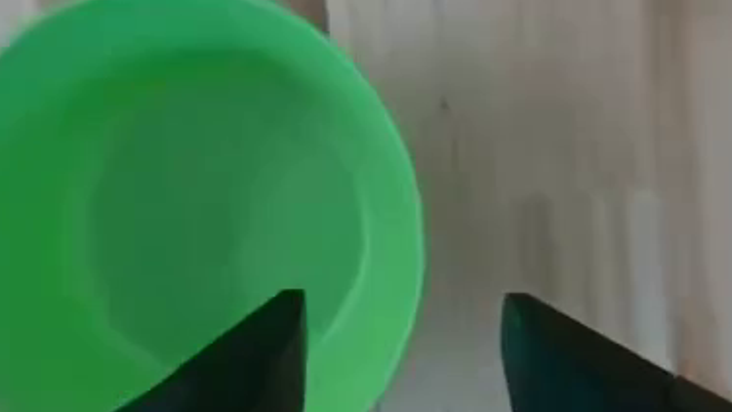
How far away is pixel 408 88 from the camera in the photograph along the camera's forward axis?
0.621ft

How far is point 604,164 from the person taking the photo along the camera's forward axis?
18.6cm

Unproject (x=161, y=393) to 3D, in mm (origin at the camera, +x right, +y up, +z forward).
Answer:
(-22, -20, 67)

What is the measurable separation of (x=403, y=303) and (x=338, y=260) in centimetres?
3.2

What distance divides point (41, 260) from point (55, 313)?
0.02 metres

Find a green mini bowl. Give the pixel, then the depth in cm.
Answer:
(168, 211), 19.7 cm

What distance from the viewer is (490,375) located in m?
0.19

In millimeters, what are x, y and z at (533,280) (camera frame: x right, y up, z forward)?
(50, -22, 189)

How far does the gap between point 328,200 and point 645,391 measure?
0.13 metres

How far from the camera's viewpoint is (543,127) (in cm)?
18.7

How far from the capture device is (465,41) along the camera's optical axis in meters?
0.19

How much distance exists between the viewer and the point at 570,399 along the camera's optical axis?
80 mm

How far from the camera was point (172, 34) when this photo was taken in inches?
6.83

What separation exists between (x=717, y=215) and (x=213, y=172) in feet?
0.49

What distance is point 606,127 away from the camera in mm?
185
